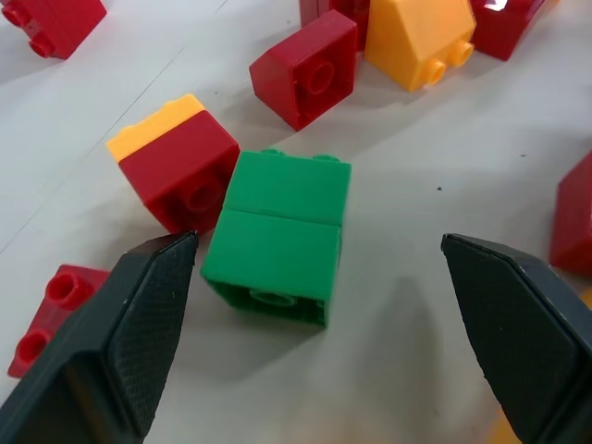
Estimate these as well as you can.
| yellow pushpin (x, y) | yellow pushpin not visible |
| distance from camera to the surface at [166, 350] | 76 millimeters |
| the red-and-orange brick @ [176, 162] observed depth | 108 millimeters |
| distance from camera to the surface at [84, 201] | 142 millimeters |
